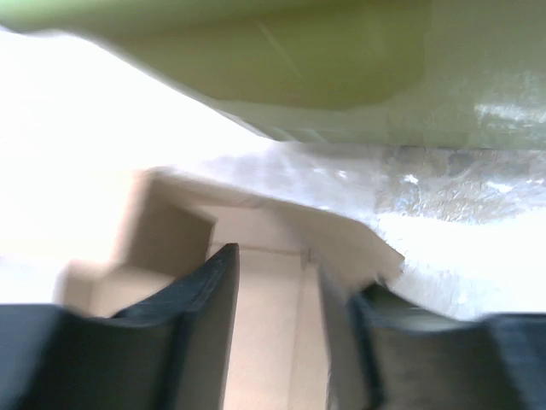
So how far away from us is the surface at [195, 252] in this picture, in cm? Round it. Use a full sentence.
The surface at [195, 252] has a depth from the camera of 13cm.
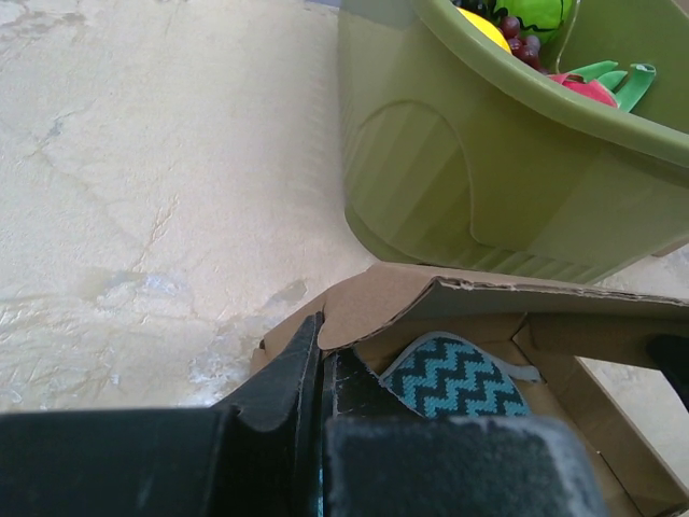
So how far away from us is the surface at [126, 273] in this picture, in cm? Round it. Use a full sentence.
The surface at [126, 273] has a depth from the camera of 24cm.
